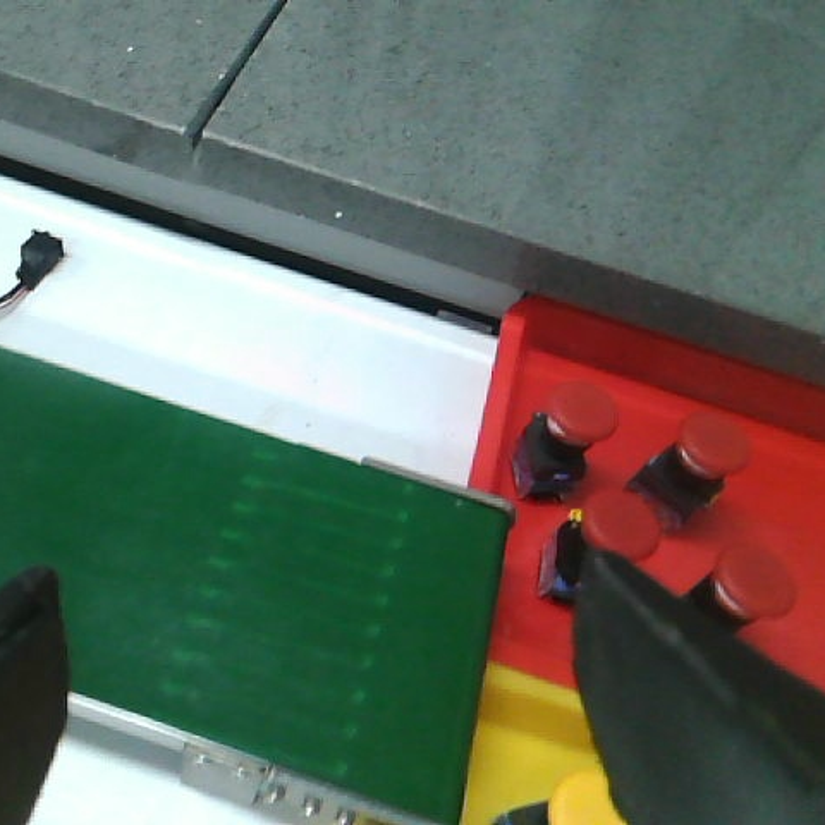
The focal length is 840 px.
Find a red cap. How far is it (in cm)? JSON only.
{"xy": [619, 523], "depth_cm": 40.5}
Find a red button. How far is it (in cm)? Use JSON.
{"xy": [715, 446], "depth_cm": 44.2}
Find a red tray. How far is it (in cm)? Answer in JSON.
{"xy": [798, 499], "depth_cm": 52.3}
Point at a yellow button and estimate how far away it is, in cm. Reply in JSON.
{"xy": [581, 798], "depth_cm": 33.1}
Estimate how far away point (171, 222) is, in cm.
58.8
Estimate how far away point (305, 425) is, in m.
0.506
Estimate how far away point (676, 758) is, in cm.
8.8
